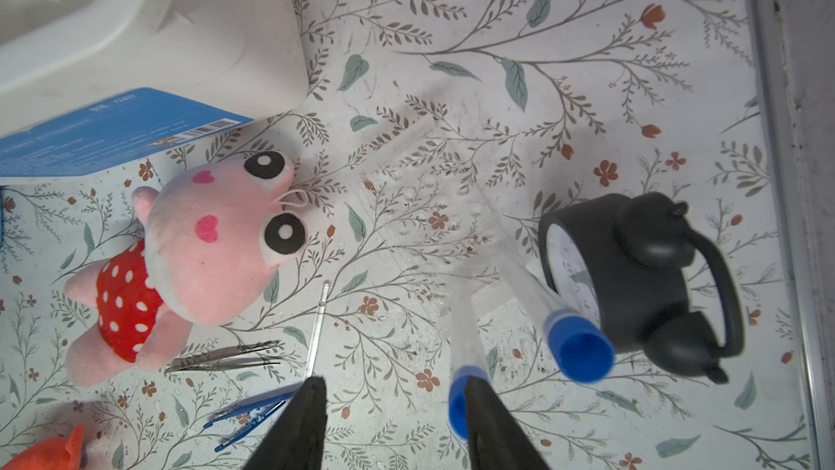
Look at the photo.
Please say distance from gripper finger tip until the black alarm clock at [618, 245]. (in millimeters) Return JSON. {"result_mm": 139}
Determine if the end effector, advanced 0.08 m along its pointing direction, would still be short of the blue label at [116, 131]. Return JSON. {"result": true}
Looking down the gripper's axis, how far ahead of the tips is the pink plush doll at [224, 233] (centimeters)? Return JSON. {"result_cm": 11.8}
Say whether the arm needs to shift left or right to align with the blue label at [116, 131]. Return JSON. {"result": "left"}
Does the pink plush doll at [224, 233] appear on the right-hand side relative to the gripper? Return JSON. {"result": false}
